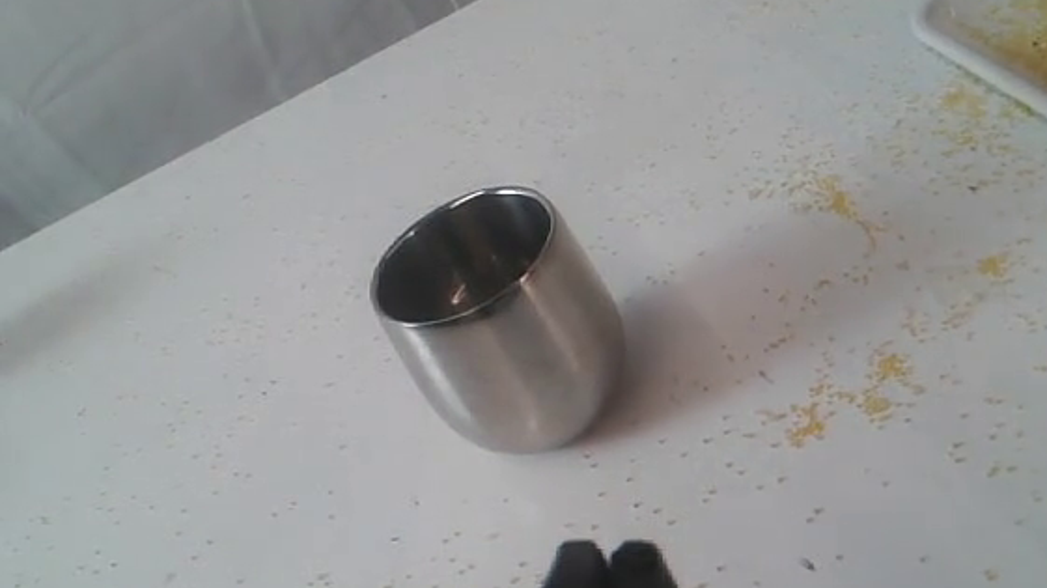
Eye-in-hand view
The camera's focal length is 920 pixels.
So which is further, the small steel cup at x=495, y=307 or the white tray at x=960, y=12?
the white tray
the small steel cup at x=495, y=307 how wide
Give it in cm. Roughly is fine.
7cm
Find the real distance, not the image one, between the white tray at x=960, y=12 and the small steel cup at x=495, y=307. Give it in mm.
289mm
